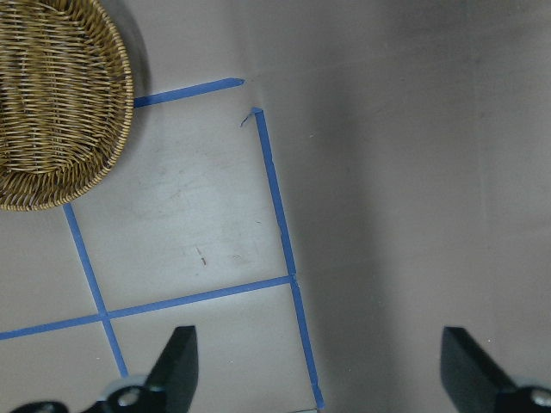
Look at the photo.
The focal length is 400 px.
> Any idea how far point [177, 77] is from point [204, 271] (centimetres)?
About 22.4 cm
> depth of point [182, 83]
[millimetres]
About 428 mm
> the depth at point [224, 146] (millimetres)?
About 447 mm
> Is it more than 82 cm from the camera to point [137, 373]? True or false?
False
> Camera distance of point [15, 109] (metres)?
About 0.424 m
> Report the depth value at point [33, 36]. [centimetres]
About 40.7 cm
